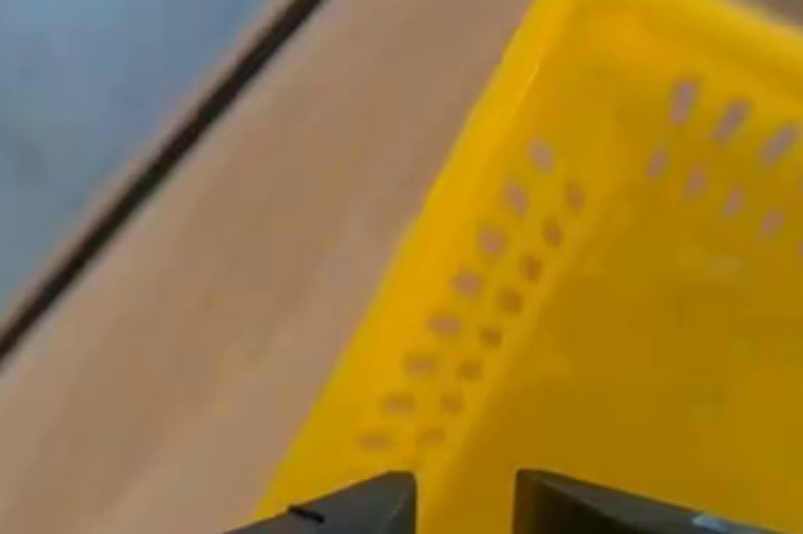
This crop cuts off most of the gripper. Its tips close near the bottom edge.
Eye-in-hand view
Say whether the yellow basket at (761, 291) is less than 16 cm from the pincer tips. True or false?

true

